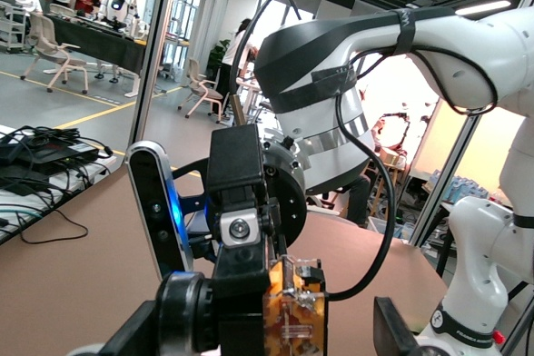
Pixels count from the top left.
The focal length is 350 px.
(1) Determine if the switch located at (297,314) is positioned left of the end effector.
Solution: no
(2) distance from camera to the switch located at (297,314)? Roughly is fine.
Solution: Around 14cm.
